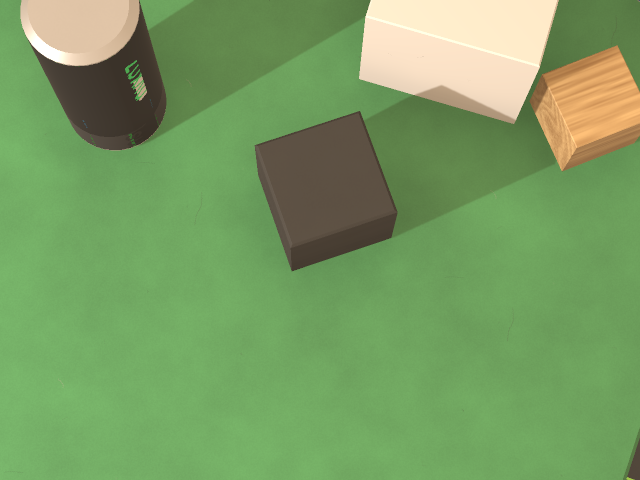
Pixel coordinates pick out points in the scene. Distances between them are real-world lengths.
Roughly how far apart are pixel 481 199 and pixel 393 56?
92mm

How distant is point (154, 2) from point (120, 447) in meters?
0.241

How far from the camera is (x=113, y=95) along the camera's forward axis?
0.666 metres

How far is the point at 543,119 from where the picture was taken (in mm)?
744

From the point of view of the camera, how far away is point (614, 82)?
0.715 meters

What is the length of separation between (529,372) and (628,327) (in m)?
0.057

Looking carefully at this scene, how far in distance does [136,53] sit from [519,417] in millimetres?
265

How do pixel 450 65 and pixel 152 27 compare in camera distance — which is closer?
pixel 450 65

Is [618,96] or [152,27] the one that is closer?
[618,96]

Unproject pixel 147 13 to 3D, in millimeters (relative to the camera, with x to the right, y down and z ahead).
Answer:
(-94, -123, 767)

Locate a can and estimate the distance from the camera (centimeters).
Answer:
(99, 67), 62.8 centimeters

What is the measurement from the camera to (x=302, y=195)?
686 mm

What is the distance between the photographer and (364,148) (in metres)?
0.692

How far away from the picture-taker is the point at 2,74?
758 millimetres

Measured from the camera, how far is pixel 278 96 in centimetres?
75.6

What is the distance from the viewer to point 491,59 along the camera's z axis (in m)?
0.679

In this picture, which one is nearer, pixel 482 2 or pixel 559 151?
pixel 482 2

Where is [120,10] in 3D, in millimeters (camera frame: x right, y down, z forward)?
(-88, -102, 624)
